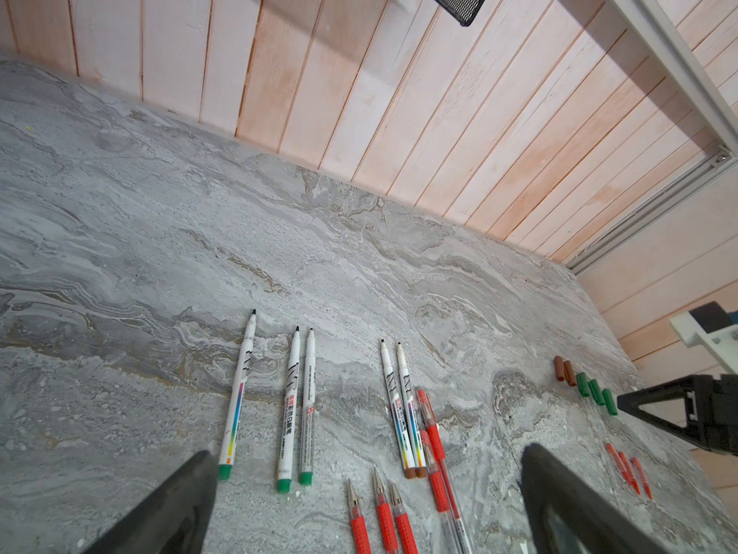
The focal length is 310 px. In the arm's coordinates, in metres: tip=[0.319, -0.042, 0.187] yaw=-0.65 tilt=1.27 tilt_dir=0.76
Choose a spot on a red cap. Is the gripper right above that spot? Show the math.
Red cap: at (428, 412)
Spot straight below the gripper: (251, 535)
Offset right in the image ≈ 0.154 m
Offset up in the image ≈ 0.105 m
Image right, in the arm's axes = (cos(yaw), sin(yaw)) = (cos(-0.65), sin(-0.65)) = (0.796, -0.605)
Image up, in the arm's axes = (-sin(yaw), cos(yaw)) = (0.605, 0.796)
Move = offset right × image right + offset up × image up = 0.154 × (0.796, -0.605) + 0.105 × (0.605, 0.796) = (0.186, -0.010) m
New position = tip + move = (0.319, -0.042) + (0.186, -0.010) = (0.505, -0.052) m
Length of the move = √(0.186² + (-0.010)²) = 0.186 m
Lined up (within 0.02 m)? 0.186 ≥ 0.02, so no
